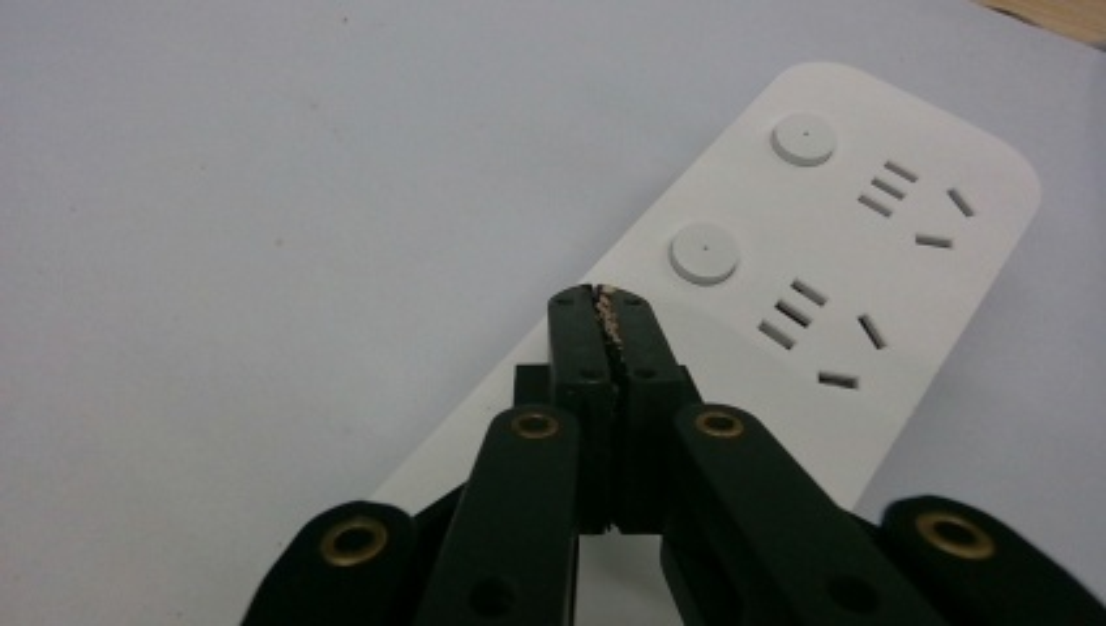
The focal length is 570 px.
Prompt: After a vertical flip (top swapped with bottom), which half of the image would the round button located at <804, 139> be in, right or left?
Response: right

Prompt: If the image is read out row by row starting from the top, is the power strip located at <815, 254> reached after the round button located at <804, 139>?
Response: yes

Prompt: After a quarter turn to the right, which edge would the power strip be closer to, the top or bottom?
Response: bottom

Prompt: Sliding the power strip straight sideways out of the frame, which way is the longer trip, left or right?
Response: left

